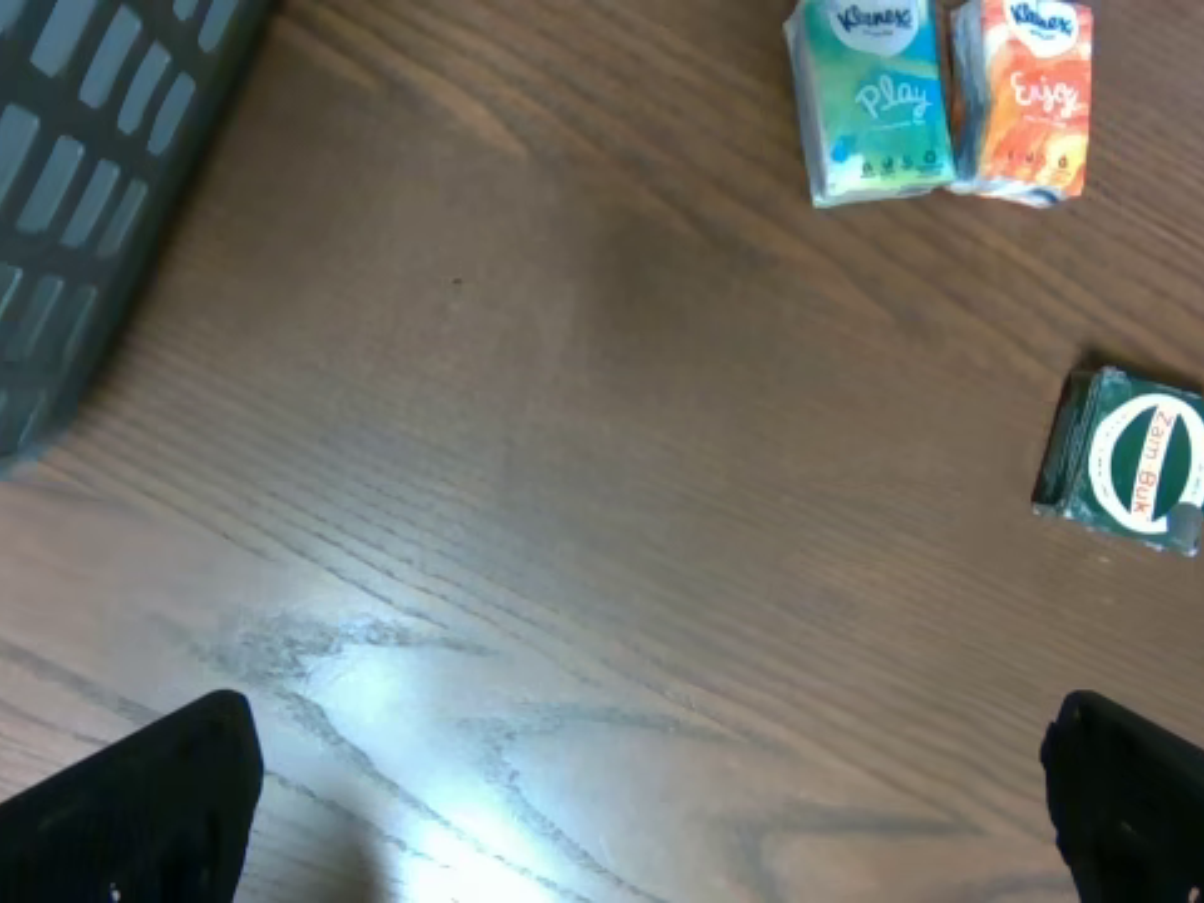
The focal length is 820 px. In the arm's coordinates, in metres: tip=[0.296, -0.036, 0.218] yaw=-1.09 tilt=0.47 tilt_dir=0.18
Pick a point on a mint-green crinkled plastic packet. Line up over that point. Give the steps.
Mint-green crinkled plastic packet: pixel (866, 48)
Spot straight below the gripper: (558, 531)
Gap right in the picture ≈ 0.110 m
Gap up in the picture ≈ 0.182 m
Picture right, in the arm's axes = (cos(yaw), sin(yaw)) = (cos(-1.09), sin(-1.09)) = (0.462, -0.887)
Picture up, in the arm's axes = (-sin(yaw), cos(yaw)) = (0.887, 0.462)
Move = gap right × picture right + gap up × picture up = 0.110 × (0.462, -0.887) + 0.182 × (0.887, 0.462) = (0.212, -0.013) m
Goal = tip + move = (0.296, -0.036) + (0.212, -0.013) = (0.508, -0.049) m
Length of the move = √(0.212² + (-0.013)²) = 0.212 m
Lined up before the move (within 0.02 m)? 0.212 ≥ 0.02, so no
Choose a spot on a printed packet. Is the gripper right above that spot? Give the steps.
Printed packet: pixel (1022, 38)
Spot straight below the gripper: (558, 531)
Gap right in the picture ≈ 0.169 m
Gap up in the picture ≈ 0.188 m
Picture right, in the arm's axes = (cos(yaw), sin(yaw)) = (cos(-1.09), sin(-1.09)) = (0.462, -0.887)
Picture up, in the arm's axes = (-sin(yaw), cos(yaw)) = (0.887, 0.462)
Move = gap right × picture right + gap up × picture up = 0.169 × (0.462, -0.887) + 0.188 × (0.887, 0.462) = (0.245, -0.063) m
Goal = tip + move = (0.296, -0.036) + (0.245, -0.063) = (0.541, -0.099) m
Length of the move = √(0.245² + (-0.063)²) = 0.253 m
Lined up (within 0.02 m)? 0.253 ≥ 0.02, so no
